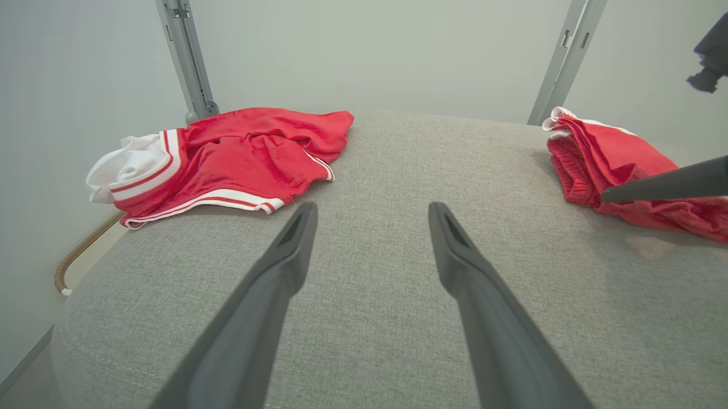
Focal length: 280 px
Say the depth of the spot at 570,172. approximately 0.293 meters
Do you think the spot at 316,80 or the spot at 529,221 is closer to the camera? the spot at 529,221
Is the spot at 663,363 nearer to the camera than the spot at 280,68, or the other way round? the spot at 663,363
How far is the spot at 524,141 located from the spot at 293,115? approximately 0.335 meters
